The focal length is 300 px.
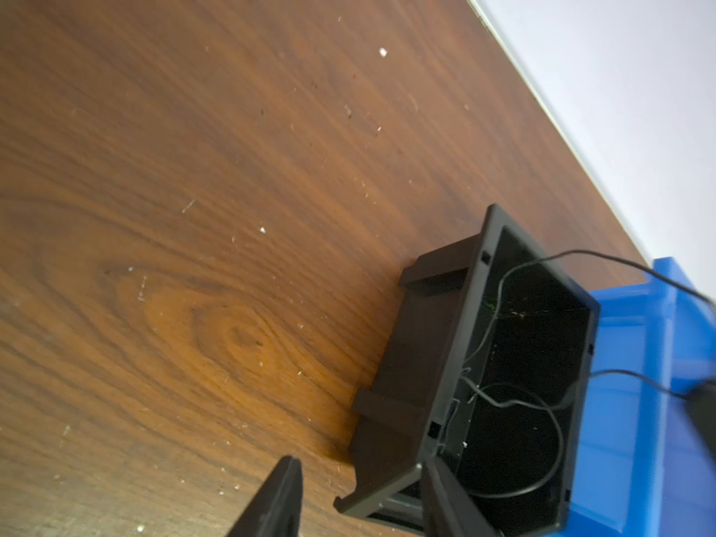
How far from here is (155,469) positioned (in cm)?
14.6

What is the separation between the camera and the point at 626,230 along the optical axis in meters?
0.450

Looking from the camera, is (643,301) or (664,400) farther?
(643,301)

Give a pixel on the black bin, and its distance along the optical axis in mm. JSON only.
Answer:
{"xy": [415, 334], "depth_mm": 191}

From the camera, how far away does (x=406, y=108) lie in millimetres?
272

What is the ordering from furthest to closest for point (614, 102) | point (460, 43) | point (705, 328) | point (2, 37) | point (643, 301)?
point (614, 102), point (460, 43), point (705, 328), point (643, 301), point (2, 37)

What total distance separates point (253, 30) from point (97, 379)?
0.219 metres

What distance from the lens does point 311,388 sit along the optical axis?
0.622ft

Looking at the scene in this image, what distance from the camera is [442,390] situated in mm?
140

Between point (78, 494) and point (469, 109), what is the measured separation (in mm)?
390

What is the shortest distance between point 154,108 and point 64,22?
5.1cm

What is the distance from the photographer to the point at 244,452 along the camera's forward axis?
16.5 cm

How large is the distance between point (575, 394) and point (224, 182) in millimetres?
253

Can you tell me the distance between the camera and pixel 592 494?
0.549 feet

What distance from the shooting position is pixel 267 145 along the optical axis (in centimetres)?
20.5

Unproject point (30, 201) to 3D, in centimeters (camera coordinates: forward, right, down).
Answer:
(14.4, -15.4, -2.9)

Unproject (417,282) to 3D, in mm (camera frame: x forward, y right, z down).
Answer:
(214, 42, 11)

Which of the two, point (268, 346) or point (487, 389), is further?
point (487, 389)
